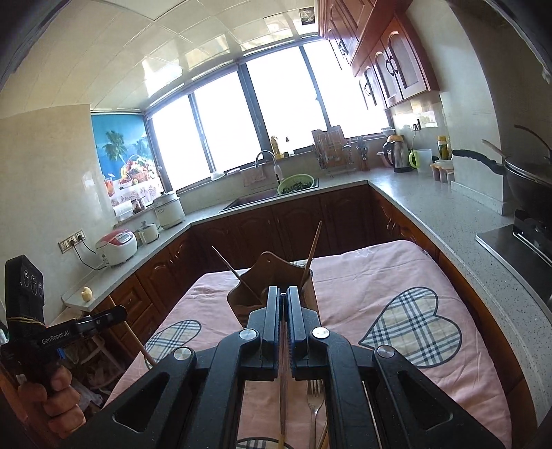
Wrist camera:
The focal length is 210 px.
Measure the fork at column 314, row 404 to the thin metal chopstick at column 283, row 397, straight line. 51 mm
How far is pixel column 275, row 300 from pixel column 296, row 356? 36 mm
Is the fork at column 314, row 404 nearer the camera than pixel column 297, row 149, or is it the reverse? the fork at column 314, row 404
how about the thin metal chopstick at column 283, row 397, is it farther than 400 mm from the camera no
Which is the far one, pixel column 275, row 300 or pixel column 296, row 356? pixel column 275, row 300
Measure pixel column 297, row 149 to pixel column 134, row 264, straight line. 1590 mm
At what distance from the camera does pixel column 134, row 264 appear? 1004 mm
